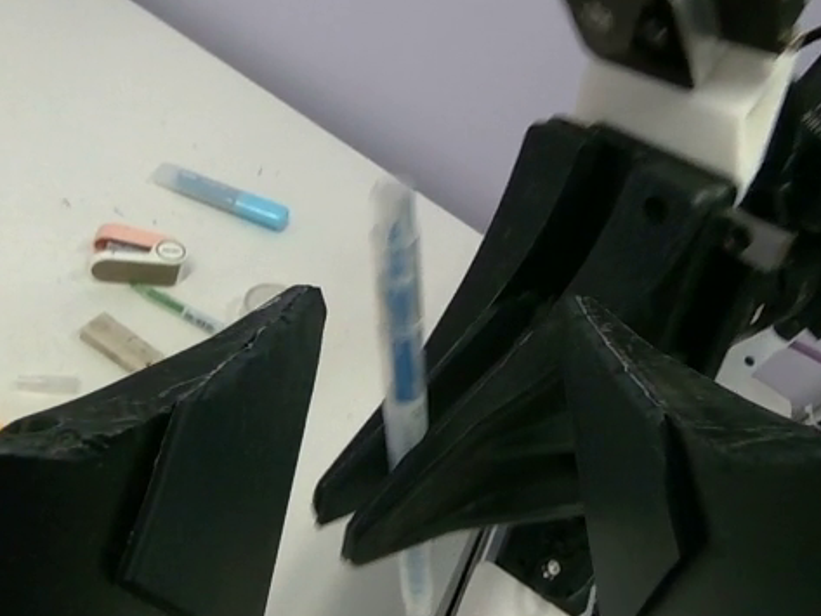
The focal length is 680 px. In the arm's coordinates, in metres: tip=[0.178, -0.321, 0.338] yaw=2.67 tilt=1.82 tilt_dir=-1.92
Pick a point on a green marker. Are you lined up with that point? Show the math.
Green marker: at (150, 294)
Going straight down, the gripper lands at: (406, 359)
Gap right in the image ~ -0.110 m
Gap up in the image ~ 0.271 m
Image right, in the arm's axes = (cos(yaw), sin(yaw)) = (cos(2.67), sin(2.67)) = (-0.891, 0.454)
Image up, in the arm's axes = (-sin(yaw), cos(yaw)) = (-0.454, -0.891)
Move = gap right * image right + gap up * image up = -0.110 * (-0.891, 0.454) + 0.271 * (-0.454, -0.891) = (-0.025, -0.291) m
New position = tip + move = (0.178, -0.321) + (-0.025, -0.291) = (0.153, -0.612) m
Distance to move = sqrt((-0.025)**2 + (-0.291)**2) = 0.292 m
Lined up (within 0.02 m)? 0.292 >= 0.02, so no
